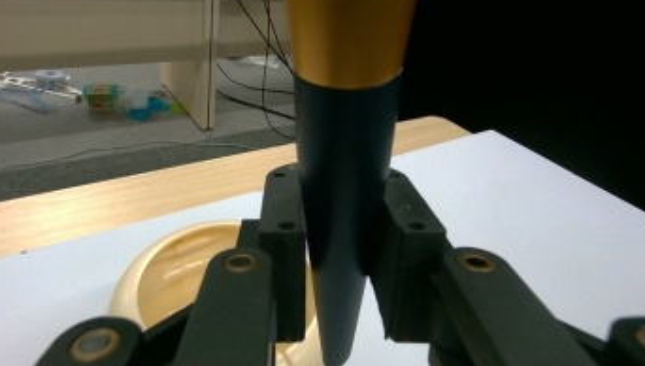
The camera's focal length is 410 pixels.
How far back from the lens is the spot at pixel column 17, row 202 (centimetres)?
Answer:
35.6 centimetres
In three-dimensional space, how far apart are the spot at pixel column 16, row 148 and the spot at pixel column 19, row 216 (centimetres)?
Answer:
146.2 centimetres
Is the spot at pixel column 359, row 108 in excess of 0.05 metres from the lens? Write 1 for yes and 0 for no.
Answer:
1
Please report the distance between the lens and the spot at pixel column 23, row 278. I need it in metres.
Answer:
0.274 metres
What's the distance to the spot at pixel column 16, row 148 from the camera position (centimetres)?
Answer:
148.0 centimetres
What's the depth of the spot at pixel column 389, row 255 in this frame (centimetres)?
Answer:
8.2 centimetres
